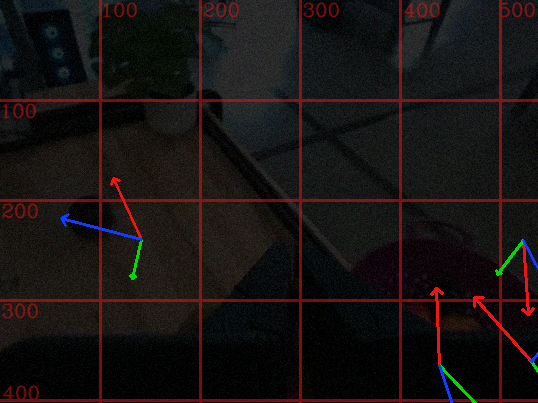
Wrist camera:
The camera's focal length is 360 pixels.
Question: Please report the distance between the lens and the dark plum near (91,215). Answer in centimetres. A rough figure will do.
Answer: 47

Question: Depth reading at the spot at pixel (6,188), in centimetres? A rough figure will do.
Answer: 55

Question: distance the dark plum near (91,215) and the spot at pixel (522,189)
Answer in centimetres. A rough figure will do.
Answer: 226

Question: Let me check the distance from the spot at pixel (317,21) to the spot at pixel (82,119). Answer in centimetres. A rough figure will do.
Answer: 314

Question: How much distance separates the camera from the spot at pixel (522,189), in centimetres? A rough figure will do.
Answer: 203

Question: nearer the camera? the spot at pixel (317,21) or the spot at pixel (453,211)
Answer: spot at pixel (453,211)

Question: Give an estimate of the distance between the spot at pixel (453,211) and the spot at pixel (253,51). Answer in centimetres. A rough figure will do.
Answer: 197

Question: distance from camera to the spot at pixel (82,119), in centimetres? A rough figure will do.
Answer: 66

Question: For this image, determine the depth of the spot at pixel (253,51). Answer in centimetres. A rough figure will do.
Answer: 293

